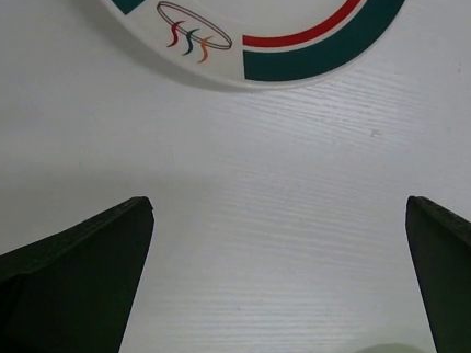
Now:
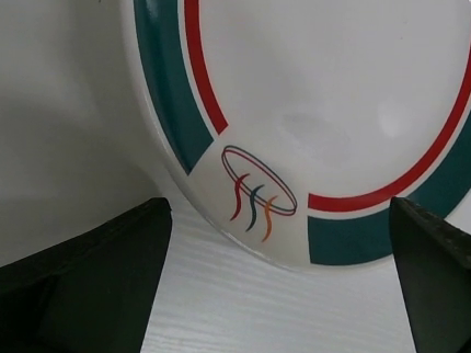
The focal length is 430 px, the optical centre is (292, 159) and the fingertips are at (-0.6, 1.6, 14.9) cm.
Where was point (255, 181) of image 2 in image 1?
[191, 26]
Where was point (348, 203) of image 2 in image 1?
[279, 41]
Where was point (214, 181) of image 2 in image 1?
[151, 22]
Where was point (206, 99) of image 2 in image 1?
out of view
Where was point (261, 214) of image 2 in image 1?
[197, 46]
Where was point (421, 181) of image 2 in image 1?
[347, 20]
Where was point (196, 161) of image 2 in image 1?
[132, 9]
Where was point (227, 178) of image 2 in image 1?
[163, 22]
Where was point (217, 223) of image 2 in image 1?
[155, 47]
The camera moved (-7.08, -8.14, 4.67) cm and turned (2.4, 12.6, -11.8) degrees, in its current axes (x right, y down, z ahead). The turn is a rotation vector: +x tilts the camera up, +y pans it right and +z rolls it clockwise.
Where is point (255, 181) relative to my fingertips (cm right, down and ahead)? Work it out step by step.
Match in image 1: (191, 26)
Lens distortion: small
Without the rotation = (191, 26) rotated by (-2.4, -12.6, 11.8) degrees = (117, 8)
Parallax in y = 8 - 181 = -173 px
Pixels from centre = 8 - 159 = -151 px
Depth = (focal length × move down - pixels from centre × move ahead) / parallax = (430 × (-8.14) - (-151) × 4.67) / (-173) = (-3500.2 - (-705.17)) / (-173) = -2795.03 / (-173) = 16.2 cm
Right of the camera = (x - centre x) × depth / focal length = (255 - 292) × 16.2 / 430 = -1.4 cm
Down from the camera = (y - centre y) × depth / focal length = (181 - 159) × 16.2 / 430 = 0.8 cm
From the fingertips = (right, down, depth) - fingertips = (-1.4, 0.8, 16.2) - (-0.6, 1.6, 14.9) = (-0.8, -0.8, 1.3) cm
Between the fingers? maybe
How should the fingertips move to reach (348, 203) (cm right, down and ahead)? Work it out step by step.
Match in image 1: (279, 41)
Lens distortion: small
Without the rotation = (279, 41) rotated by (-2.4, -12.6, 11.8) degrees = (207, 47)
Parallax in y = 47 - 203 = -156 px
Pixels from centre = 47 - 159 = -112 px
Depth = (focal length × move down - pixels from centre × move ahead) / parallax = (430 × (-8.14) - (-112) × 4.67) / (-156) = (-3500.2 - (-523.04)) / (-156) = -2977.16 / (-156) = 19.1 cm
Right of the camera = (x - centre x) × depth / focal length = (348 - 292) × 19.1 / 430 = 2.5 cm
Down from the camera = (y - centre y) × depth / focal length = (203 - 159) × 19.1 / 430 = 2.0 cm
From the fingertips = (right, down, depth) - fingertips = (2.5, 2.0, 19.1) - (-0.6, 1.6, 14.9) = (3.1, 0.4, 4.2) cm
Between the fingers? no
